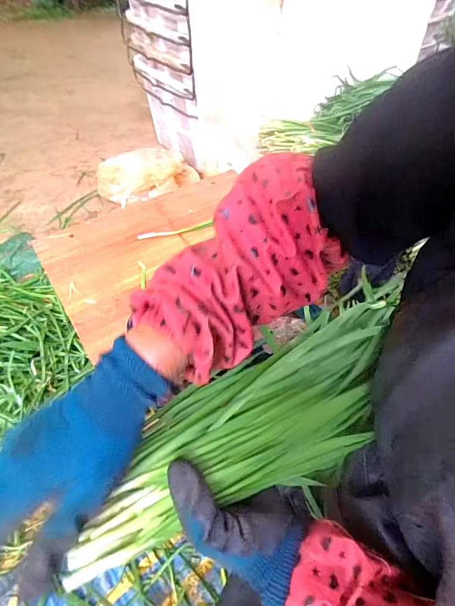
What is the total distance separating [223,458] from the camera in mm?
273

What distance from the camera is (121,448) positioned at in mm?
227

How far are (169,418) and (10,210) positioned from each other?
1281mm

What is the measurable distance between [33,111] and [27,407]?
5.142ft

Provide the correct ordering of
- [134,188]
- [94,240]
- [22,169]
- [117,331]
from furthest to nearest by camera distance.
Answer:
[22,169] > [134,188] > [94,240] > [117,331]

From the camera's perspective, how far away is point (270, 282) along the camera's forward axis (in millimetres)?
273

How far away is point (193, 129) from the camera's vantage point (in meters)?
1.277

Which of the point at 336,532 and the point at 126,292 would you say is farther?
the point at 126,292

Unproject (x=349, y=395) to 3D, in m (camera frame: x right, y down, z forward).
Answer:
(0.114, 0.086, 0.321)

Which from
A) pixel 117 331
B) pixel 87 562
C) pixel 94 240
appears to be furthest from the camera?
pixel 94 240

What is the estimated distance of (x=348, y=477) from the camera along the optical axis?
31.7 cm

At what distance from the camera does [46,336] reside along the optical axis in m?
0.850

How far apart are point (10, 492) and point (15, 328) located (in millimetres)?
725

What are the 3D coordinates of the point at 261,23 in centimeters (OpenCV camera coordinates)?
(8.3, -67.4, 83.0)

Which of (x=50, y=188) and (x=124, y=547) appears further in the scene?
(x=50, y=188)

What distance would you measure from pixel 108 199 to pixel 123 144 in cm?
39.7

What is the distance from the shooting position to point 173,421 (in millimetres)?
290

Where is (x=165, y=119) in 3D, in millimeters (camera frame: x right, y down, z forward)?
(-241, -717, 1345)

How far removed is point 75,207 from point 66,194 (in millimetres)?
111

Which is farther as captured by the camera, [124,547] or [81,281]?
[81,281]

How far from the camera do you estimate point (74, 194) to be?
134.7 cm

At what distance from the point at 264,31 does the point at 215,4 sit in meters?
0.150

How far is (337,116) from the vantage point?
3.062 feet
